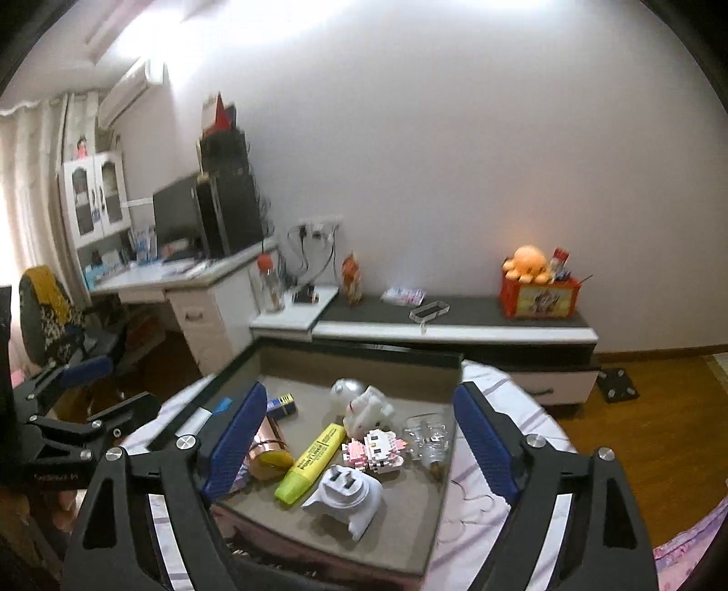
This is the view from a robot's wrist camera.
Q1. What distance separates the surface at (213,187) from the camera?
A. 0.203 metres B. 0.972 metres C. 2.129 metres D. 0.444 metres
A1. B

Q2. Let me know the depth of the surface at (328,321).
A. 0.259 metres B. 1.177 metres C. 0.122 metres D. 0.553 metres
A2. B

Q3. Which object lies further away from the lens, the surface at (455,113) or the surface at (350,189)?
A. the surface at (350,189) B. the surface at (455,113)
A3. A

